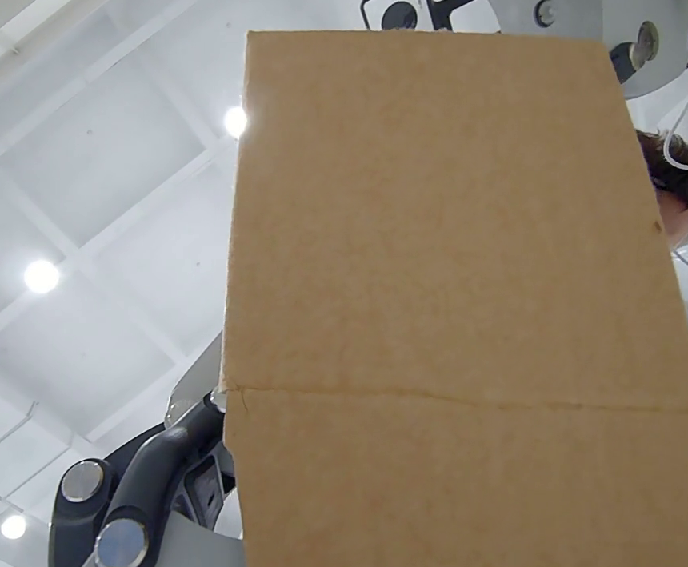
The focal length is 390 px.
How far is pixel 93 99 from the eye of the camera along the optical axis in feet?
10.676

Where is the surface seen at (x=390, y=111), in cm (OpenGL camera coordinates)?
(0.9, 3.6, -8.1)

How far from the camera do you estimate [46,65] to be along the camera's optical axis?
304.4cm

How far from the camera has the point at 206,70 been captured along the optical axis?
347.6 cm

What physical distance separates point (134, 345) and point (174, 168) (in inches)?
87.70

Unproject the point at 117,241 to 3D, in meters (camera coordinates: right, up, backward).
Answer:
(-2.502, 0.457, -3.799)

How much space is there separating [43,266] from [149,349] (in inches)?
59.62

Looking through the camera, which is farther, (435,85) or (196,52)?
(196,52)

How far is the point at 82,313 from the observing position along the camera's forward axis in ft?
13.118

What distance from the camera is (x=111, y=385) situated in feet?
14.561

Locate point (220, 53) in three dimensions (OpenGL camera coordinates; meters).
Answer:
(-1.205, 2.217, -3.464)

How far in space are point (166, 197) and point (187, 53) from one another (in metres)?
1.416

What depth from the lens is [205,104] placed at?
11.716 feet

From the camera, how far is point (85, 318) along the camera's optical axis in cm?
403.0

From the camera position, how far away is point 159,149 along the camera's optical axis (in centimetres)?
360.4

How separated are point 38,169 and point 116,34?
153.0cm

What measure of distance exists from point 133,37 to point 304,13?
1.628 m

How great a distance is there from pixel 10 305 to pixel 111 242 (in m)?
1.404

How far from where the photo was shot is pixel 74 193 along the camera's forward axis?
349.0 cm

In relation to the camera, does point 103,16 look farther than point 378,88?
Yes
